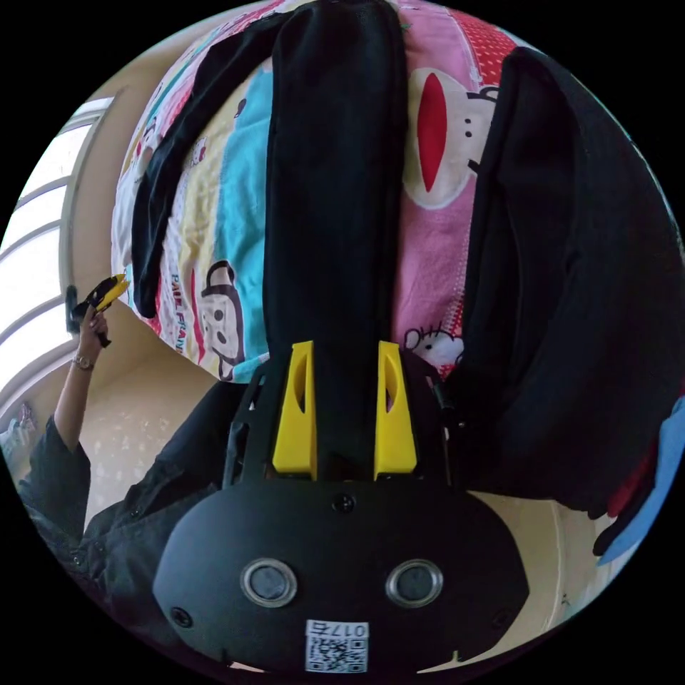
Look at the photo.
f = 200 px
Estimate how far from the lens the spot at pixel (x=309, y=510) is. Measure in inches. 1.7
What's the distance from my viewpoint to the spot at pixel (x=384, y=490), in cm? 4.8
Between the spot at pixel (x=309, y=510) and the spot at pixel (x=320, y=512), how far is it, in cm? 0.3
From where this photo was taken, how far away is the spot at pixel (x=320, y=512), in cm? 4.2
